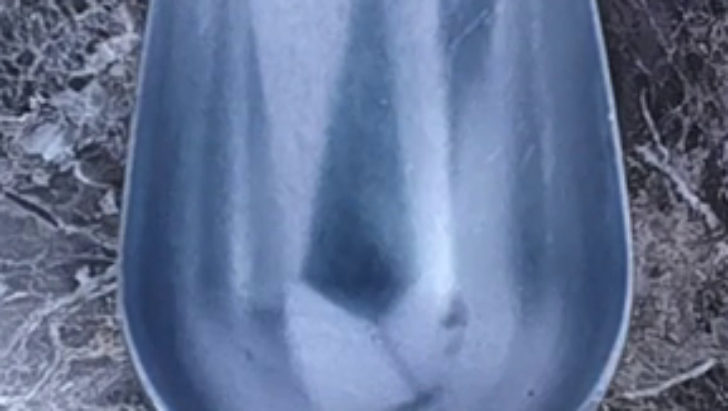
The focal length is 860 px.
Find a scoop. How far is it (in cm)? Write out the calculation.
Position in the image: (374, 250)
Edges: (122, 260), (631, 260)
Apparent size = 631 − 122 = 509 px
Physical size ≈ 5.9 cm
Distance = focal length × physical size ÷ apparent size = 860 × 5.9 ÷ 509 = 10.0 cm
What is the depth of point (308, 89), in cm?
11.0
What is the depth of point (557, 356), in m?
0.096
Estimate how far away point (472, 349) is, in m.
0.101
